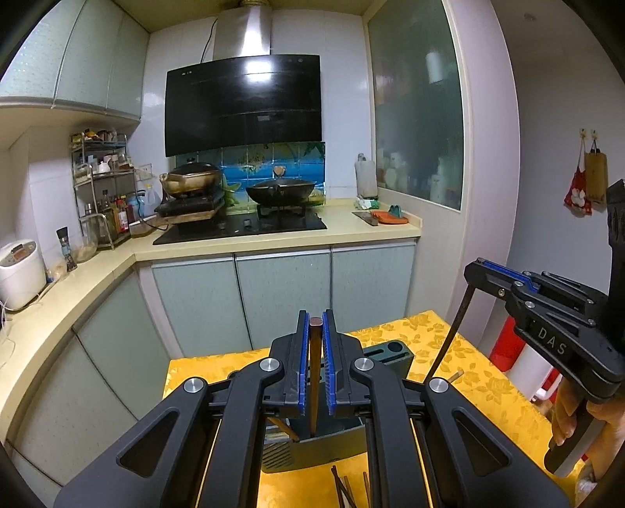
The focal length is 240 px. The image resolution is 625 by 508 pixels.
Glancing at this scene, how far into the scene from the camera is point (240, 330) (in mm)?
977

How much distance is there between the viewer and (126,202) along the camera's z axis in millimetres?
1004

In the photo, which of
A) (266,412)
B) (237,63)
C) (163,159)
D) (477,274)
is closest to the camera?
(266,412)

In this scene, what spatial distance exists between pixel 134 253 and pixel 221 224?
1.311 feet

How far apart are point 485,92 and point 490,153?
219mm

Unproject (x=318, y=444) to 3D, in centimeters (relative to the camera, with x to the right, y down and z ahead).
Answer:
(0.6, 20.2, 20.7)

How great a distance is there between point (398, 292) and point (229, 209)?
0.972 m

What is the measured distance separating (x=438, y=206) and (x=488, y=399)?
0.687 m

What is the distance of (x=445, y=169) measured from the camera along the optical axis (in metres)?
0.722

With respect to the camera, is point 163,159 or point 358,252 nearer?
point 358,252

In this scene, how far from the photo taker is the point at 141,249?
804 mm

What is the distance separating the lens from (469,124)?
535 mm

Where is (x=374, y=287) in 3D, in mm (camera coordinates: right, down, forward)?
(264, 118, 1001)

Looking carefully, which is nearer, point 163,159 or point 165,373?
point 165,373

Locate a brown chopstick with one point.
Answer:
[313,379]

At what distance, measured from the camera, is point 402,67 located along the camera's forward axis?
0.794 metres

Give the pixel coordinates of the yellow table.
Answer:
(488, 383)

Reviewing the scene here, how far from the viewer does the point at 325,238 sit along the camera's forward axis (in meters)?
0.880

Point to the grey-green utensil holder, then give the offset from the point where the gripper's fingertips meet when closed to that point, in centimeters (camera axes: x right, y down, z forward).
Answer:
(313,449), offset (0.1, 18.2, 8.2)

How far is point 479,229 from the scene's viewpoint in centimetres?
66.7
